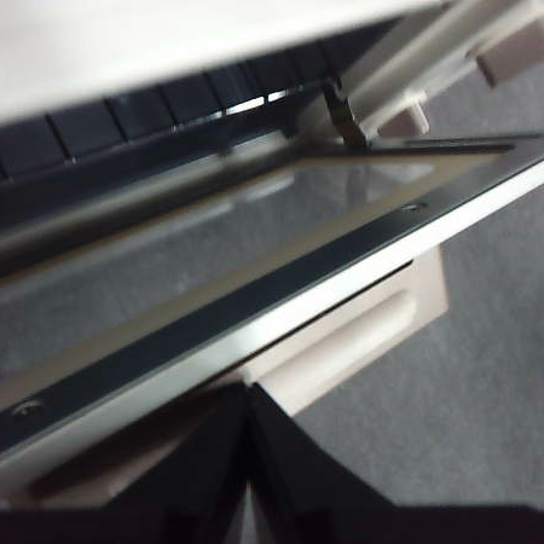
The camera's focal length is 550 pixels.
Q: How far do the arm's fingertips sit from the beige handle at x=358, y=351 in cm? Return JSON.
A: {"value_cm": 4.3}
